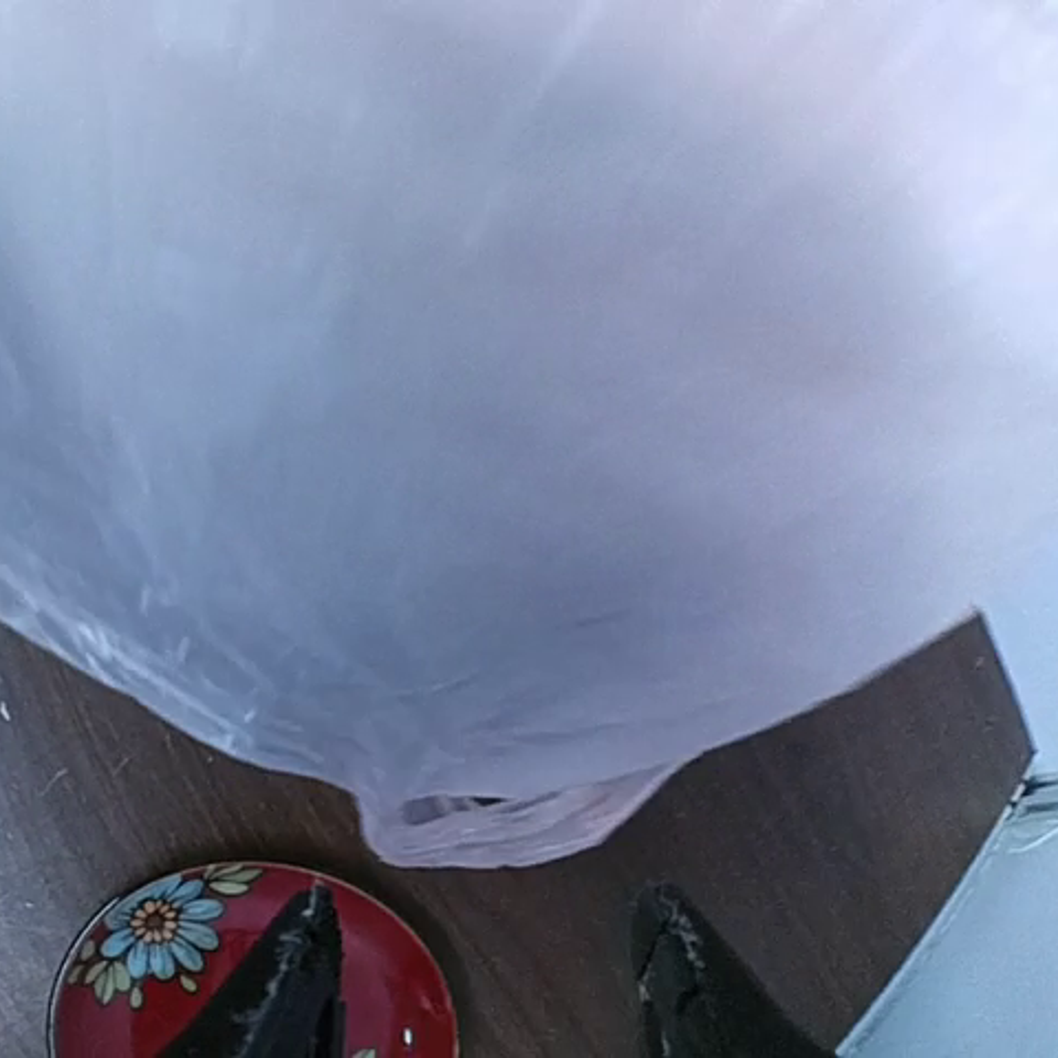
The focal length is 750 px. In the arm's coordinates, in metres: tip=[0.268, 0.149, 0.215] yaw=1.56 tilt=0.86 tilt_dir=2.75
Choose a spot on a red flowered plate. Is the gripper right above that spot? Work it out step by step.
Red flowered plate: pixel (164, 946)
Going straight down, the gripper lands at: (279, 842)
Offset right in the image ≈ -0.046 m
Offset up in the image ≈ -0.042 m
Image right, in the arm's axes = (cos(yaw), sin(yaw)) = (cos(1.56), sin(1.56)) = (0.011, 1.000)
Image up, in the arm's axes = (-sin(yaw), cos(yaw)) = (-1.000, 0.011)
Move = offset right · image right + offset up · image up = -0.046 · (0.011, 1.000) + (-0.042) · (-1.000, 0.011) = (0.041, -0.046) m
Goal = tip + move = (0.268, 0.149) + (0.041, -0.046) = (0.309, 0.103) m
Length of the move = √(0.041² + (-0.046)²) = 0.062 m
Lined up (within 0.02 m)? 0.062 ≥ 0.02, so no
